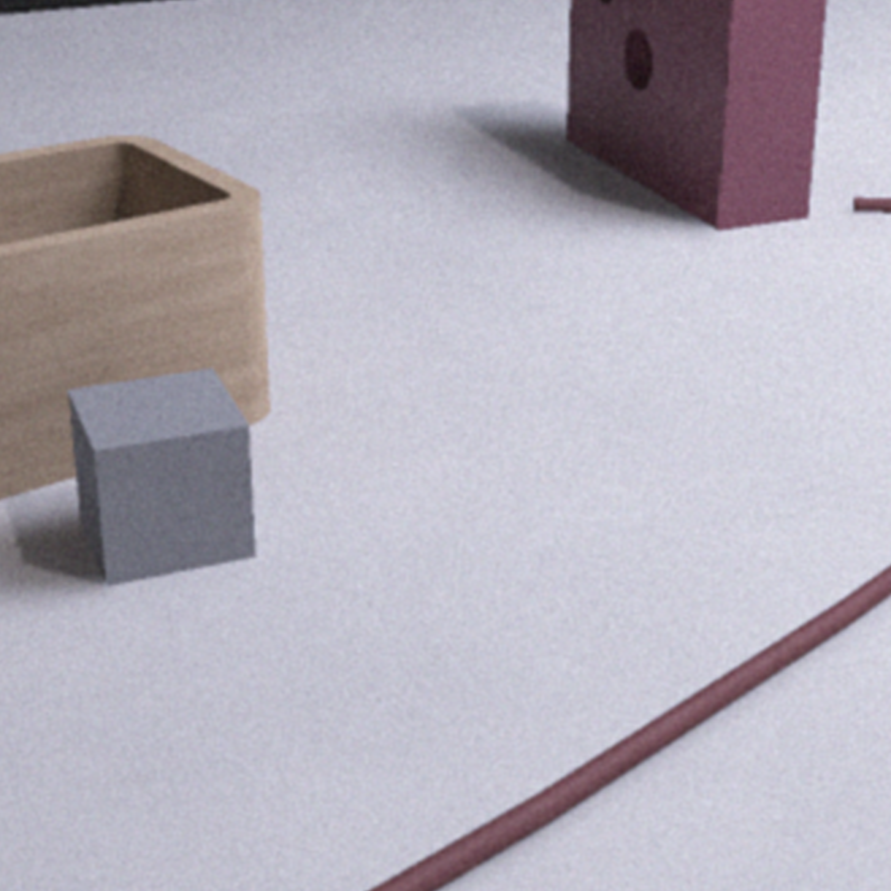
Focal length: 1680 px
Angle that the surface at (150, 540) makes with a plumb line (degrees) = 0
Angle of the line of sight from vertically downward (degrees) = 63
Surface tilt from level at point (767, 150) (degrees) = 90
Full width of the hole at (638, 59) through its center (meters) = 0.018
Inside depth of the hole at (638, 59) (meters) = 0.006
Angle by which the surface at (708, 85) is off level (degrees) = 90
